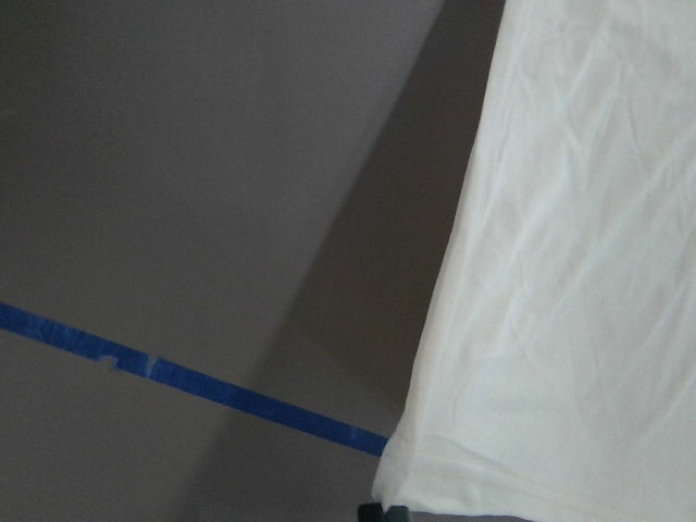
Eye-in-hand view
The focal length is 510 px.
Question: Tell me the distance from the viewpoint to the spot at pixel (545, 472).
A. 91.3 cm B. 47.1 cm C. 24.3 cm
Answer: C

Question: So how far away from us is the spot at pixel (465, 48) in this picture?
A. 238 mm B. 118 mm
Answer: A

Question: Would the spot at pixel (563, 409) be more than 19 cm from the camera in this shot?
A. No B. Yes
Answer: B

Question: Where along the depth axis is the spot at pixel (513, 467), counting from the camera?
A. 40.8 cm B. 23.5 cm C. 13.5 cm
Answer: B

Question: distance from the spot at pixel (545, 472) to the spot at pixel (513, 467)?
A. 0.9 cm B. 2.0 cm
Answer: B

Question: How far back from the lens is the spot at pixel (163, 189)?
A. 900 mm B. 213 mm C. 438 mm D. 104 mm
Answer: B

